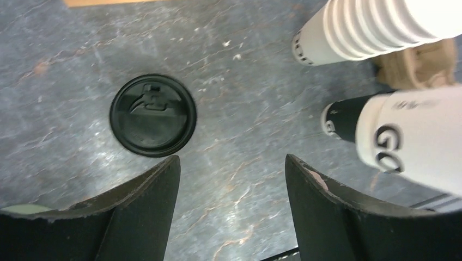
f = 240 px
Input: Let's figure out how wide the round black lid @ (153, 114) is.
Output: Roughly 9.3 cm.
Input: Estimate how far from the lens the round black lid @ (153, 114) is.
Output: The round black lid @ (153, 114) sits about 26.6 cm away.
